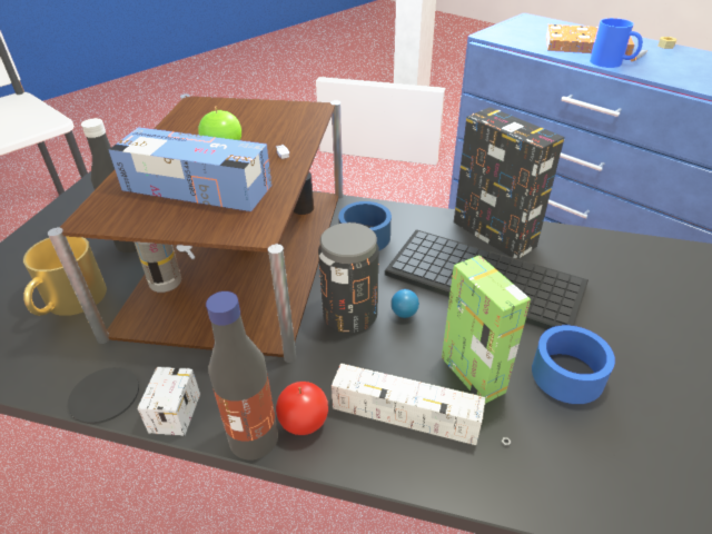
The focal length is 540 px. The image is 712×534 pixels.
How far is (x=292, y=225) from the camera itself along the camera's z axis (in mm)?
1009

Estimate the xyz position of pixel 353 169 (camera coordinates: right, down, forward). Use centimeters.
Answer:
(-1.3, -44.8, 249.8)

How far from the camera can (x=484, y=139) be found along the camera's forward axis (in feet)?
2.87

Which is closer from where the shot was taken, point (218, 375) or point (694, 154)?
point (218, 375)

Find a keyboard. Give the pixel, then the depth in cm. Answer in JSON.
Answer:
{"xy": [537, 282], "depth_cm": 86.3}

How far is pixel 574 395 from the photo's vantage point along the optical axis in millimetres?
694

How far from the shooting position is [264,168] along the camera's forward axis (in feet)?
2.36

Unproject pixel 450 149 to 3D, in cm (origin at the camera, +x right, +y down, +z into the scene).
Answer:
(45.6, -56.9, 263.5)

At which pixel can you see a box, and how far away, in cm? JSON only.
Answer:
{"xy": [193, 168], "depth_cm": 68.8}

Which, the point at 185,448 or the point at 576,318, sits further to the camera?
the point at 576,318

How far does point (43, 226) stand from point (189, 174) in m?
0.50

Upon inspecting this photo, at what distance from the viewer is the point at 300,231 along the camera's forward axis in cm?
99.3

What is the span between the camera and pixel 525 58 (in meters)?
1.45

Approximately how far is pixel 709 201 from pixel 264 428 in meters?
1.22

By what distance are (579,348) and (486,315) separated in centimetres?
20.9

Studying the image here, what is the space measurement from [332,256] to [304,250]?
9.36 inches

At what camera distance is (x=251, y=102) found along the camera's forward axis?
974mm

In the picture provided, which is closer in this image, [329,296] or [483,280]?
[483,280]

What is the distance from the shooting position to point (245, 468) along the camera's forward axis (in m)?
0.65
